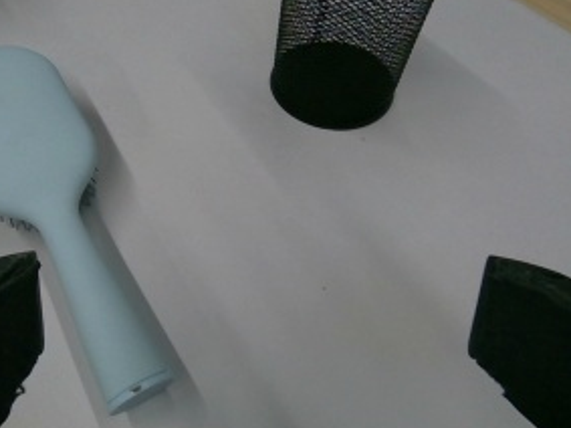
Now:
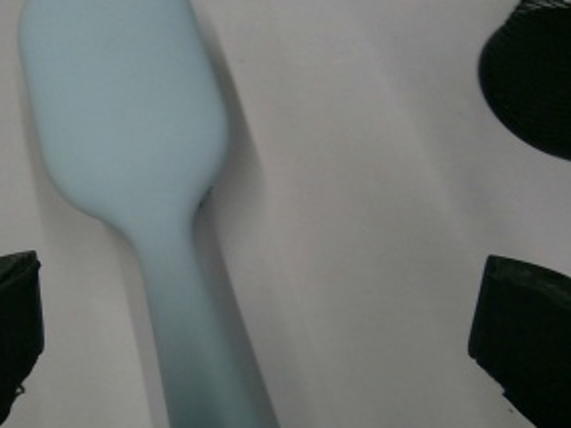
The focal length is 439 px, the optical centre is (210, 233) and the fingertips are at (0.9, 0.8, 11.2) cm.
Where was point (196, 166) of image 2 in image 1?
[75, 166]
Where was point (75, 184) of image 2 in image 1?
out of view
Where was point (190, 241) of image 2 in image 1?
[79, 218]
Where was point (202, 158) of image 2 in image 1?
[79, 161]
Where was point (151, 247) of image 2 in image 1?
[51, 225]
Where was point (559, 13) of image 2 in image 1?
[305, 47]
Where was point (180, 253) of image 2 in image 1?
[72, 225]
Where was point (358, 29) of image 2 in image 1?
[186, 75]
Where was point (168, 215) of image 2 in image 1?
[61, 201]
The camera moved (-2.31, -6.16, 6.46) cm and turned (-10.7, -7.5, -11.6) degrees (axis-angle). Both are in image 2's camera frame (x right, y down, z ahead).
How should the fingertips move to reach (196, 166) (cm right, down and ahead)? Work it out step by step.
Match in image 1: (75, 166)
Lens distortion: small
Corrected for the turn = (75, 166) rotated by (10.7, 7.5, 11.6) degrees = (155, 61)
Shift in y = 61 - 166 = -105 px
Pixels from centre = 61 - 233 = -172 px
Depth = (focal length · move down - pixels from centre · move ahead) / shift = (439 · (-6.16) - (-172) · 6.46) / (-105) = (-2704.24 - (-1111.12)) / (-105) = -1593.12 / (-105) = 15.2 cm
Right of the camera = (x - centre x) · depth / focal length = (196 - 210) · 15.2 / 439 = -0.5 cm
Down from the camera = (y - centre y) · depth / focal length = (166 - 233) · 15.2 / 439 = -2.3 cm
Offset = (right, down, depth) - fingertips = (-0.5, -2.3, 15.2) - (0.9, 0.8, 11.2) = (-1.4, -3.1, 4.0) cm
Between the fingers? no
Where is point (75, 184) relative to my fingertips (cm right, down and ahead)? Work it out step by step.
Match in image 1: out of view, so can't triangulate
Estimated depth ≈ 15.5 cm
Right of the camera = (x - centre x) · depth / focal length = (75 - 210) · 15.5 / 439 = -4.8 cm
Down from the camera = (y - centre y) · depth / focal length = (184 - 233) · 15.5 / 439 = -1.7 cm
Offset = (right, down, depth) - fingertips = (-4.8, -1.7, 15.5) - (0.9, 0.8, 11.2) = (-5.7, -2.5, 4.3) cm
Between the fingers? no
